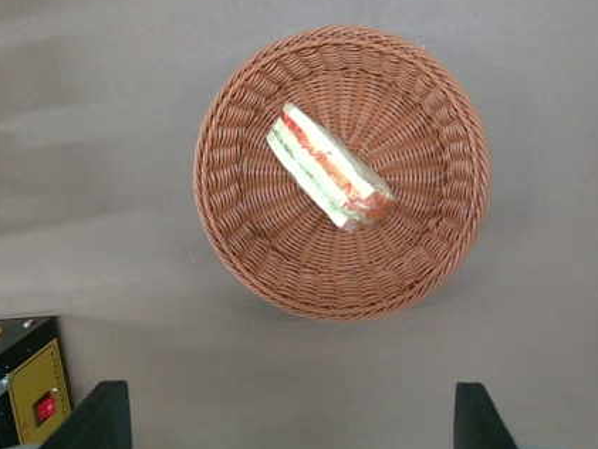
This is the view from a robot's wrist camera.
Q1. Next: the surface at <284, 444> or the surface at <554, 155>, which is closer to the camera?
A1. For the surface at <284, 444> versus the surface at <554, 155>, closer to the camera is the surface at <554, 155>.

Q2. Next, the distance between the surface at <391, 246> and the surface at <307, 228>.
A2. The distance from the surface at <391, 246> to the surface at <307, 228> is 3.7 in.

Q3. Checking: how far is the surface at <121, 269> from the surface at <554, 155>?
A3. From the surface at <121, 269> to the surface at <554, 155> it is 19.6 in.

Q4. What is the depth value of the surface at <121, 269>?
A4. Relative to the camera, the surface at <121, 269> sits at a depth of 25.4 in.

Q5. If I'm looking through this camera, how far away is the surface at <307, 228>?
A5. The depth of the surface at <307, 228> is 23.6 in.

Q6. Camera-to-surface at <476, 144> range?
A6. The range from the camera to the surface at <476, 144> is 20.5 in.

Q7. what is distance of the surface at <557, 152> to the camera
A7. The estimated depth of the surface at <557, 152> from the camera is 22.4 in.

